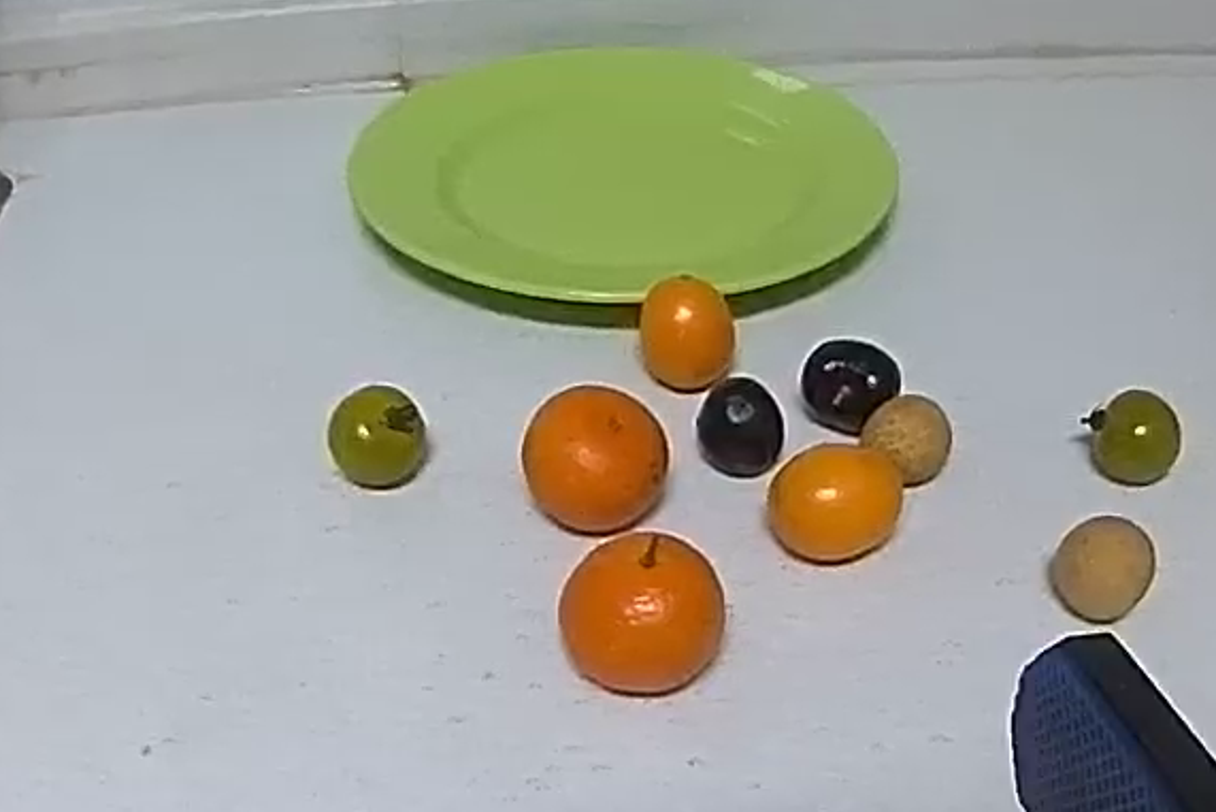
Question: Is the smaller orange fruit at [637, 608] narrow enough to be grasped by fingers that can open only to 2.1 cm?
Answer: no

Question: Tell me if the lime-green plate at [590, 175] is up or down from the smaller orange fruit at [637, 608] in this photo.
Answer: up

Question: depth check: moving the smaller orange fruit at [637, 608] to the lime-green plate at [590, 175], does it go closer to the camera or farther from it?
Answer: farther

